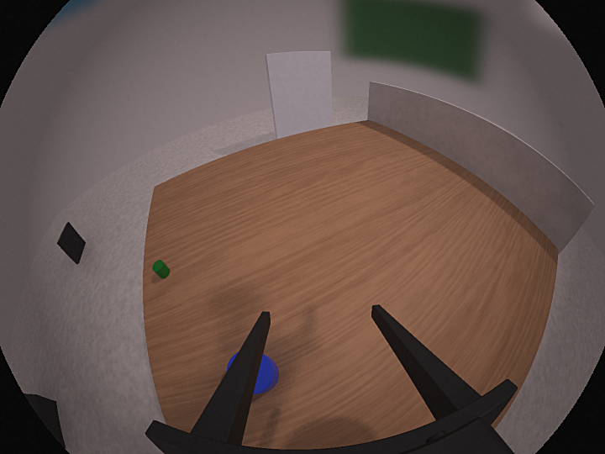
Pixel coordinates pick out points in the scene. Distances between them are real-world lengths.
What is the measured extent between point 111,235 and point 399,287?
8.265 feet

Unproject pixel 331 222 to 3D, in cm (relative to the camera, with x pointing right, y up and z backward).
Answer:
(4.8, 0.8, -33.2)

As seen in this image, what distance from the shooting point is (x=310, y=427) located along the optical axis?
5.27 inches

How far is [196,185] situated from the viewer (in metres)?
0.456

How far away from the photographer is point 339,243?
0.301 m

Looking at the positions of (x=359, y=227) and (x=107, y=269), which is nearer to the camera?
(x=359, y=227)

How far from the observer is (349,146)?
53.5cm

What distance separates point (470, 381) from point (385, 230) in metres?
0.264

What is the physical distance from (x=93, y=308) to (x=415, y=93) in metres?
2.372

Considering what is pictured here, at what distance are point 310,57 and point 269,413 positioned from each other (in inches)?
82.69

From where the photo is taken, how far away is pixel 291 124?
5.769ft

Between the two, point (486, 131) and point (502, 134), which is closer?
point (502, 134)

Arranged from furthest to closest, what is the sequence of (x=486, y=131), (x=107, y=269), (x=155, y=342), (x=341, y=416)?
(x=107, y=269)
(x=486, y=131)
(x=155, y=342)
(x=341, y=416)

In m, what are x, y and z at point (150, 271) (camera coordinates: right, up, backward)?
(-0.267, -0.078, -0.281)

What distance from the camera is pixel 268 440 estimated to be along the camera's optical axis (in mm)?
123

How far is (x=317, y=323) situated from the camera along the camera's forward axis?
22.0 centimetres

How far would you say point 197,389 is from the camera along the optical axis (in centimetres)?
16.0
